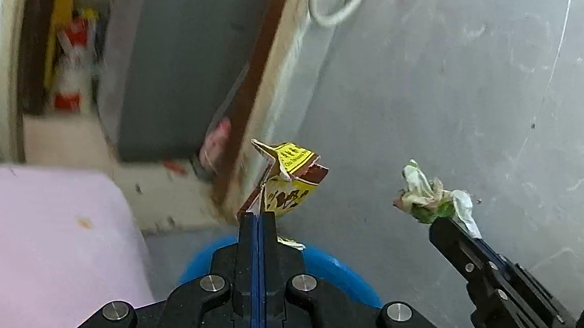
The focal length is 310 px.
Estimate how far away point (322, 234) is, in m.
0.860
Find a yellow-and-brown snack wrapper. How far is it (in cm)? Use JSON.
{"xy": [294, 172], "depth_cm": 13.9}
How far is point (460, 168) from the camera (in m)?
0.531
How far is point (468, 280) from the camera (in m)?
0.121
